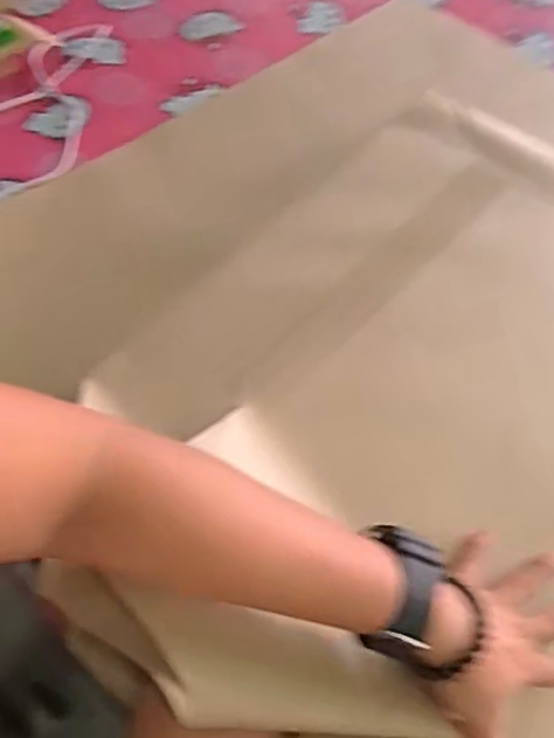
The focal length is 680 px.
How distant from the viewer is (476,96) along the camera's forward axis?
2.738ft

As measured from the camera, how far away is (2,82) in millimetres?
805

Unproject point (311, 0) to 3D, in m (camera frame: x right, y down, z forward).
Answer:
(0.044, -0.511, 0.965)

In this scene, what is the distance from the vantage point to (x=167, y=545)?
317mm

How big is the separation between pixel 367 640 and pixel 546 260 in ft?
1.363

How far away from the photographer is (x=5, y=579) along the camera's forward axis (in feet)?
4.052

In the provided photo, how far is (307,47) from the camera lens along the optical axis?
0.886 m

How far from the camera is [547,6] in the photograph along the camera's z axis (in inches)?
38.25

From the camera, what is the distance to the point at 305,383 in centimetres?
56.3

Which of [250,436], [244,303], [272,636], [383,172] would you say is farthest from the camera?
[383,172]

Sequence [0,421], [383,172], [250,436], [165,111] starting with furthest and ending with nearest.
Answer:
1. [165,111]
2. [383,172]
3. [250,436]
4. [0,421]

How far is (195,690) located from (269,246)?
0.404 m

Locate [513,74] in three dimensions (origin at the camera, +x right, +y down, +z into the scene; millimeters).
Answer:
(290, -367, 894)

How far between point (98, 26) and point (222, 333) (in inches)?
21.41

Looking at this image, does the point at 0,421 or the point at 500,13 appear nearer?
the point at 0,421

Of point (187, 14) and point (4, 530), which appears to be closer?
point (4, 530)

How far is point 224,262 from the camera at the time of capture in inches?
25.17

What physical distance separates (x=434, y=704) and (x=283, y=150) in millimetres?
549

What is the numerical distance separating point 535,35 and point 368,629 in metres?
0.858

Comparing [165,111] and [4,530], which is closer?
[4,530]

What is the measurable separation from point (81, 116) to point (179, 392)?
1.395 feet

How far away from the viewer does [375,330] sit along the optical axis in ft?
1.951

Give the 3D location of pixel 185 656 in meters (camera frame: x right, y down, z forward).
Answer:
(-0.050, 0.154, 0.361)
